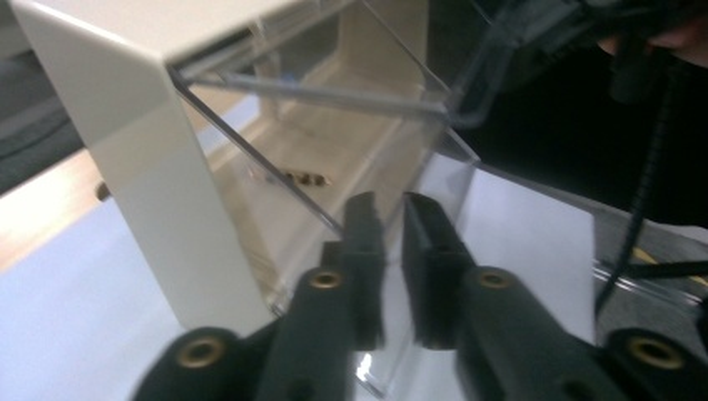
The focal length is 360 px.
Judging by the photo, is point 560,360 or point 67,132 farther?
point 67,132

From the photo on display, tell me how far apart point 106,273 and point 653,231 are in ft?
6.175

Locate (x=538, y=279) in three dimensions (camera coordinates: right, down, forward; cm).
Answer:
(19.6, 8.4, 38.5)

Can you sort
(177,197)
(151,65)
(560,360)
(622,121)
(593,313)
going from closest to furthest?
(560,360), (151,65), (177,197), (593,313), (622,121)

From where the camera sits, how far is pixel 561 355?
0.171ft

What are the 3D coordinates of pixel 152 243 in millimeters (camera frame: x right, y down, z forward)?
(-113, 24, 202)

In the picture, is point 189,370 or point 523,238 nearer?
point 189,370

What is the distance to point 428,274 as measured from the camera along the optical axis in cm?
7.9

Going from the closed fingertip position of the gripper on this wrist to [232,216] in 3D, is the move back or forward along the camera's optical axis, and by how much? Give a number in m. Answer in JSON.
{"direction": "forward", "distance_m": 0.035}

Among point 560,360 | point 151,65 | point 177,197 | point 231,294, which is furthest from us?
point 231,294

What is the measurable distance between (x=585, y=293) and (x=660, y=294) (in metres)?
1.235

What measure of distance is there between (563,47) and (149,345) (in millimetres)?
337

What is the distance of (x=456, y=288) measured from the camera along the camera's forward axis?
0.253 feet

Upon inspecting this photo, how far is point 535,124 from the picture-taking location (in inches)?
46.88

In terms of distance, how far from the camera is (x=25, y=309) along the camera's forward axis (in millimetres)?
289

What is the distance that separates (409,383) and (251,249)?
20.5cm

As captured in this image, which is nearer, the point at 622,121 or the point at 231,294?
the point at 231,294

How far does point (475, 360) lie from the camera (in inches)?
2.51

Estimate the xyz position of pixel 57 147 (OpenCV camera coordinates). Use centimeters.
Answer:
(-107.7, -19.2, 130.5)

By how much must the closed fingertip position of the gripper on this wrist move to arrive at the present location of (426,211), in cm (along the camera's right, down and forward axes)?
(1.0, -0.5, -1.4)

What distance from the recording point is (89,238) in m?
0.338

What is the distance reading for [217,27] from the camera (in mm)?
126

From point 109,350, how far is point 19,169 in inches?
52.85

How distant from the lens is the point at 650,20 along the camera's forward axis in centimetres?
14.6

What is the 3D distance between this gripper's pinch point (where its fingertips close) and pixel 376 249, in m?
0.032

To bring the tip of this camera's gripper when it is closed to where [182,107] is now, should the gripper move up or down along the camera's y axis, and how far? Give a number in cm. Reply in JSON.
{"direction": "up", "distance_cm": 3.7}

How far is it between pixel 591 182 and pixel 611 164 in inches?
4.03
